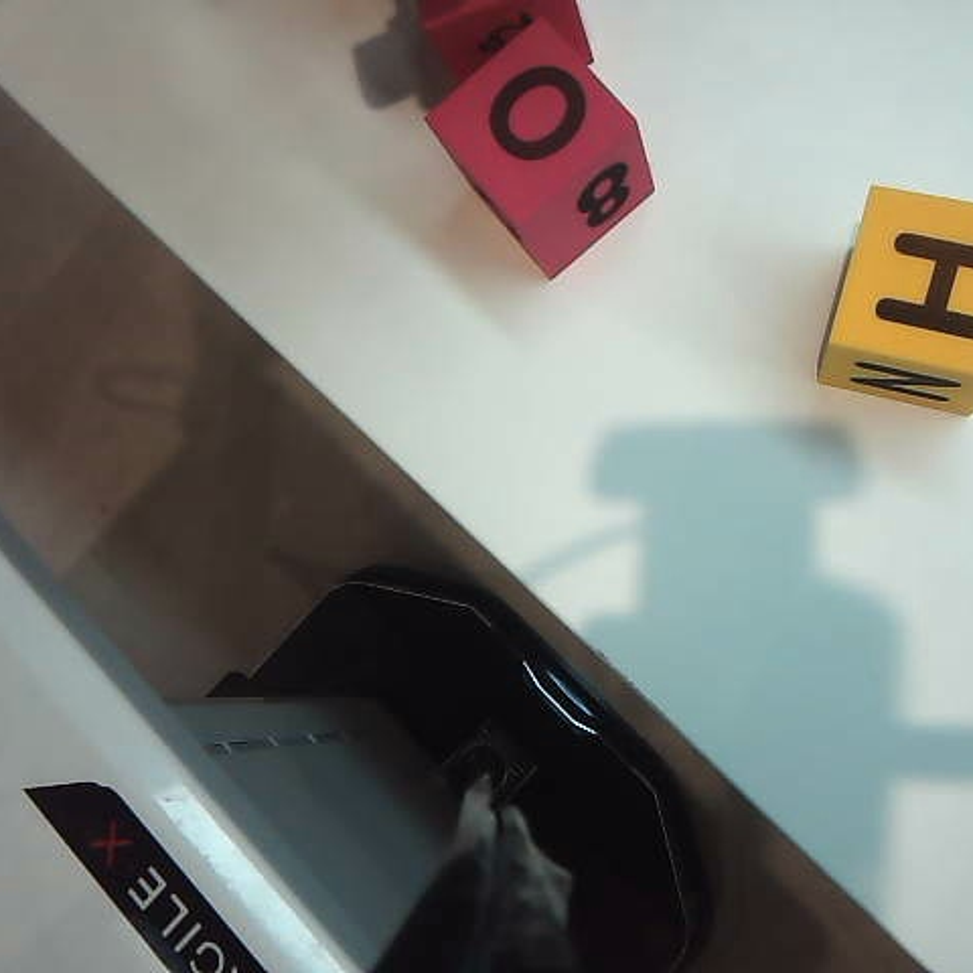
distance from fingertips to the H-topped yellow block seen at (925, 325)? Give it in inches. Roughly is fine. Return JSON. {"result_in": 8}
